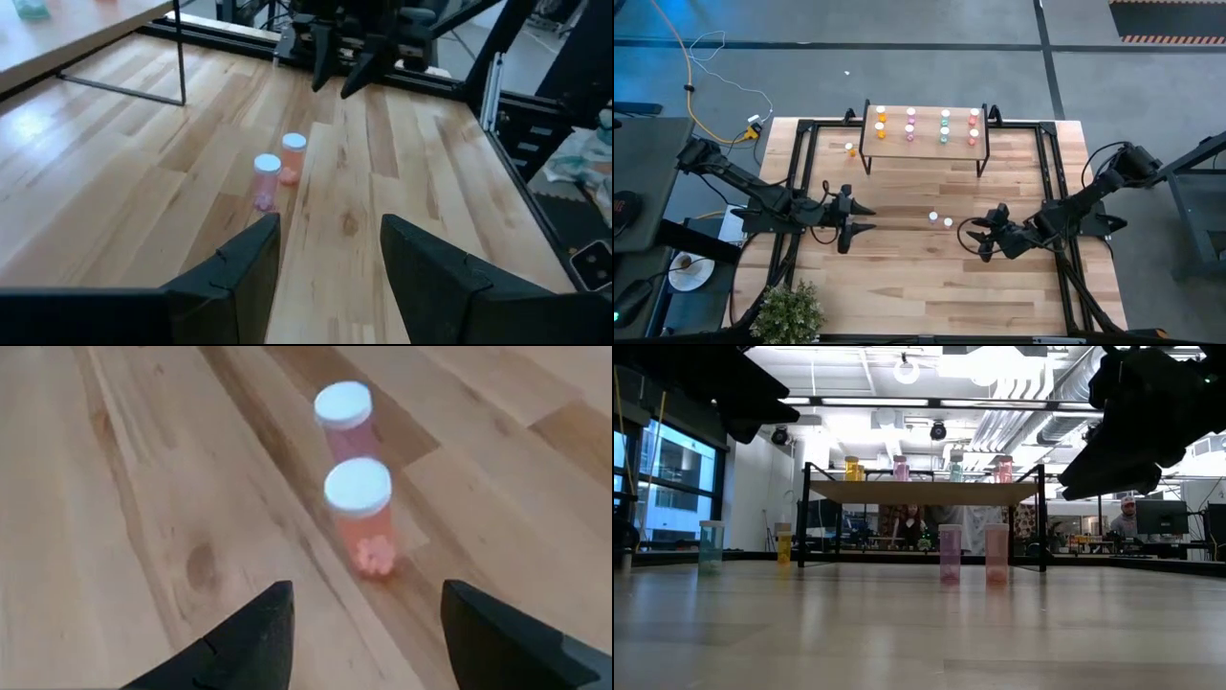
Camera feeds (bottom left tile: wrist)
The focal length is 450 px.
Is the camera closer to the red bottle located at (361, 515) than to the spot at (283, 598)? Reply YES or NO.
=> NO.
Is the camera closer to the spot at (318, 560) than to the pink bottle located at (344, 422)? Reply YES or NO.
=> NO.
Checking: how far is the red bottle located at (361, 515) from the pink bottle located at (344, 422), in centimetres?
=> Approximately 5 centimetres.
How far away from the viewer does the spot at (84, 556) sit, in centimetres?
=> Approximately 28 centimetres.
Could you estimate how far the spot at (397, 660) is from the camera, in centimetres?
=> Approximately 19 centimetres.
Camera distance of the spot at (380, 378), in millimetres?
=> Approximately 307 millimetres.
